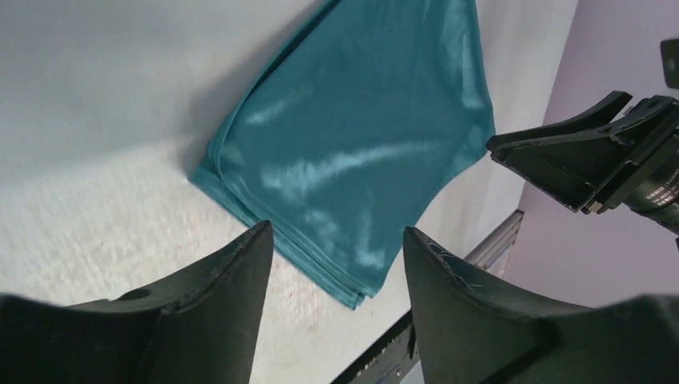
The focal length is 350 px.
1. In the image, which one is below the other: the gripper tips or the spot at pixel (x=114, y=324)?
The spot at pixel (x=114, y=324).
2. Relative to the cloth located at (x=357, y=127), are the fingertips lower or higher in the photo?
Lower.
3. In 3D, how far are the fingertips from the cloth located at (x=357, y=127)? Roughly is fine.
12 cm.
